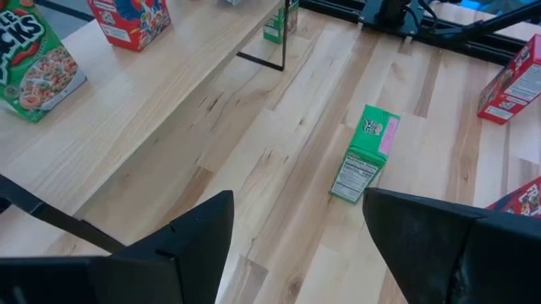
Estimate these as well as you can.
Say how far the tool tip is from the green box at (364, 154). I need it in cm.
20.1 cm
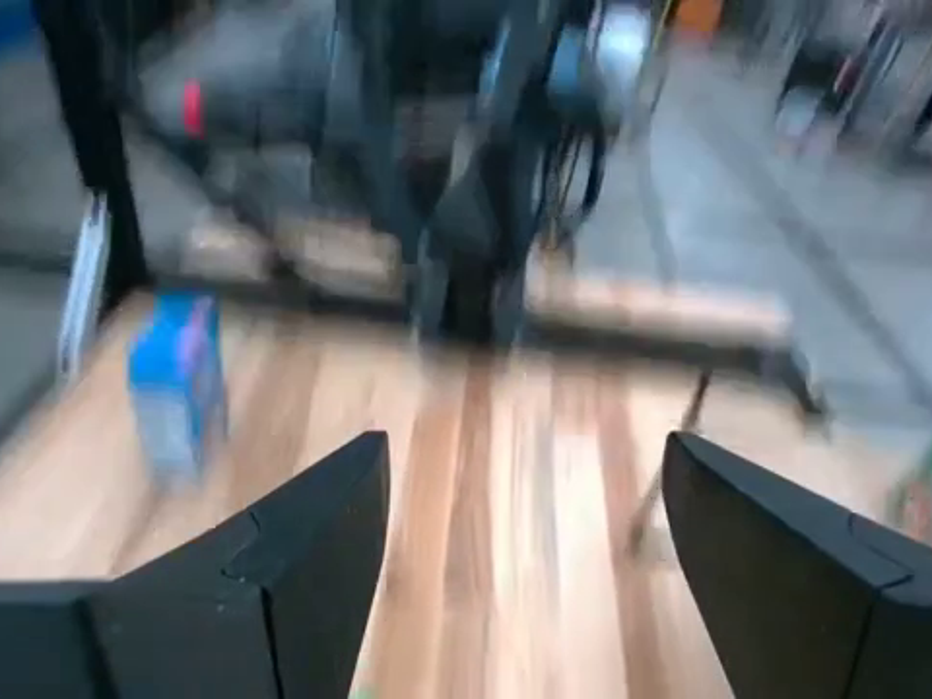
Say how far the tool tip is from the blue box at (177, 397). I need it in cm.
41.0 cm
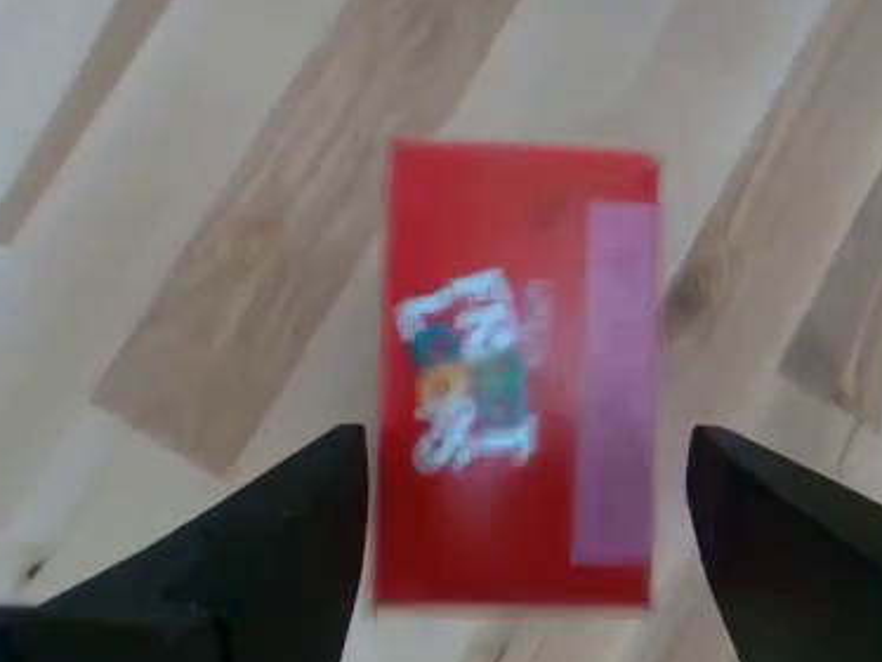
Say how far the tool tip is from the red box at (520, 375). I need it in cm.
1.3 cm
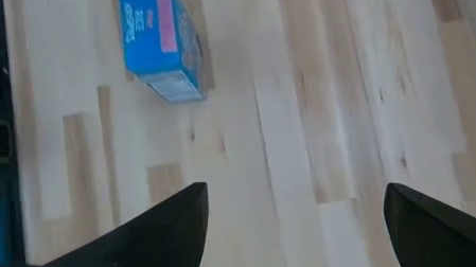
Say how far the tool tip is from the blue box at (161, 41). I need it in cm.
20.8 cm
